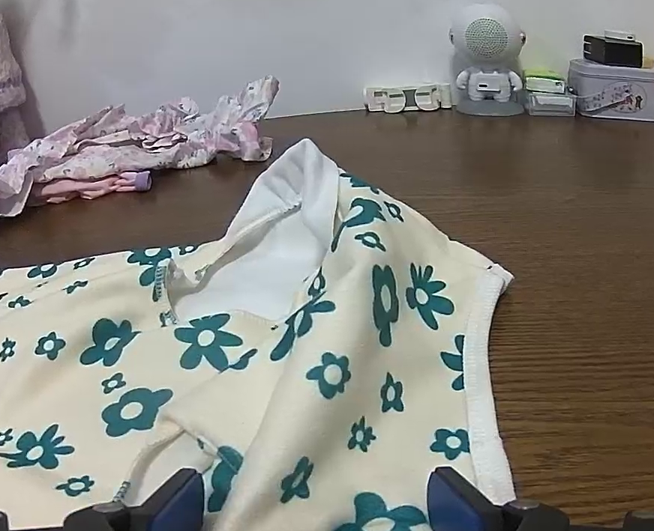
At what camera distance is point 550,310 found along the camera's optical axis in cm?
24.9

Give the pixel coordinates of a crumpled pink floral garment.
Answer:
[137, 147]

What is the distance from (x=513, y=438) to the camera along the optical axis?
17.9cm

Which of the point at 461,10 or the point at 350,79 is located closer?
the point at 461,10

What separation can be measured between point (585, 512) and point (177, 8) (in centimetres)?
73.2

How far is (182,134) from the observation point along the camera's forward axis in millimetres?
599

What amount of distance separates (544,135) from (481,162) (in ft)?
0.405

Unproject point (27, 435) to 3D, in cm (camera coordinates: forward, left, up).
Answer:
(20.0, 12.4, -6.7)

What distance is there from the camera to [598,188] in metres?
0.386

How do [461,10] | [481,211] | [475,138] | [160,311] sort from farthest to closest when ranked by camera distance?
[461,10] > [475,138] > [481,211] > [160,311]

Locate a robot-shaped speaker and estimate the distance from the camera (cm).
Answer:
(486, 58), 60.3 cm

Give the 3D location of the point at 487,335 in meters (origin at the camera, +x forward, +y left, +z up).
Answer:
(0.210, -0.063, -0.026)

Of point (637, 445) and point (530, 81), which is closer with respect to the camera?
point (637, 445)

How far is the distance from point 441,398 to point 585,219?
0.219 meters

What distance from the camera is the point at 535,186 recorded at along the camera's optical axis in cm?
39.6

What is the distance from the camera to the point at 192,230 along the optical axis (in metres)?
0.389

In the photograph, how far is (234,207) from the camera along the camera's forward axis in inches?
16.51

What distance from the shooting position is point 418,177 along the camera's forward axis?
1.424ft

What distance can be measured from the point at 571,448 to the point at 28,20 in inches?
33.91
